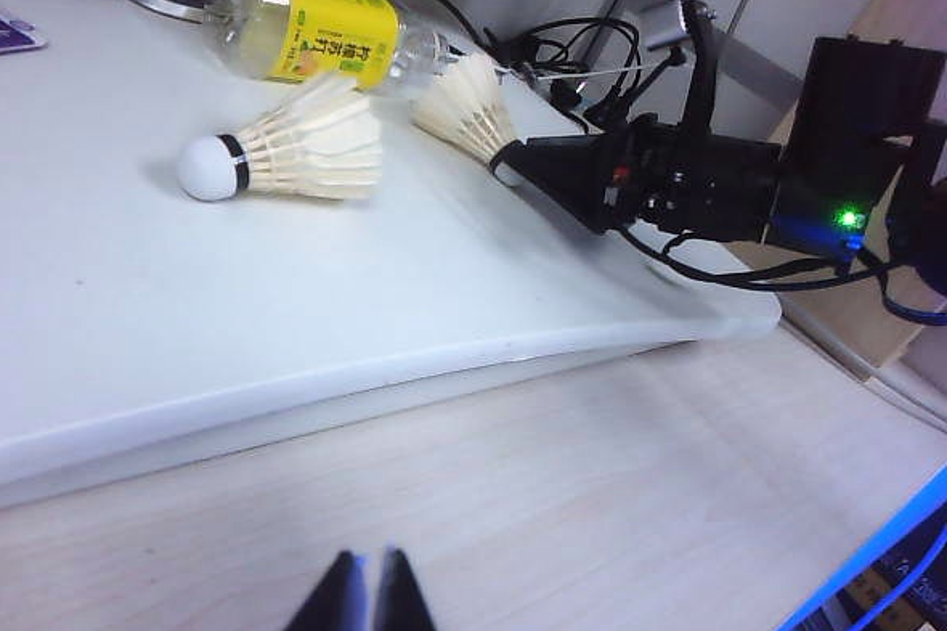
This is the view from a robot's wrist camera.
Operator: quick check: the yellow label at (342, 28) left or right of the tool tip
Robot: left
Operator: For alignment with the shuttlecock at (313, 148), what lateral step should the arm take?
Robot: left: 5 centimeters
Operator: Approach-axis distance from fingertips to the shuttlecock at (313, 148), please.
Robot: 25 centimeters
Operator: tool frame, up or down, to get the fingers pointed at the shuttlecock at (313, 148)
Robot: down
